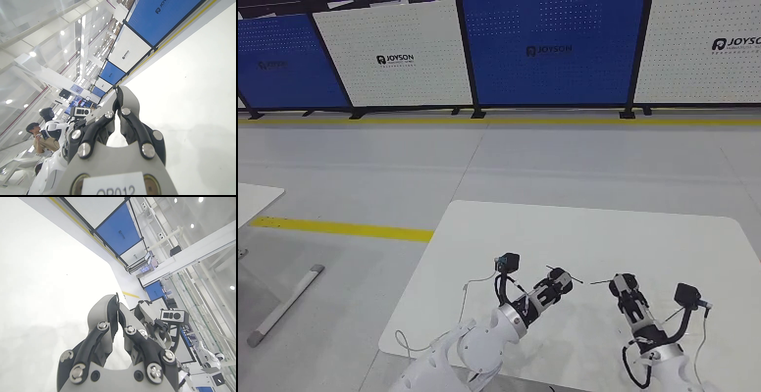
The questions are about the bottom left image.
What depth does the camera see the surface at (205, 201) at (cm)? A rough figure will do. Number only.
312
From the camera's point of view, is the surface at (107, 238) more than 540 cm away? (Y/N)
N
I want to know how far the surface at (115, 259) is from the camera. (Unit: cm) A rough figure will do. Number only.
279
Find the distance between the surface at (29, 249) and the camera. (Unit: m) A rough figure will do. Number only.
0.25
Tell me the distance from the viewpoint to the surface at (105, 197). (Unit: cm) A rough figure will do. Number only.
172
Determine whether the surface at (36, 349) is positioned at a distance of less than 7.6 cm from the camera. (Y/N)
N
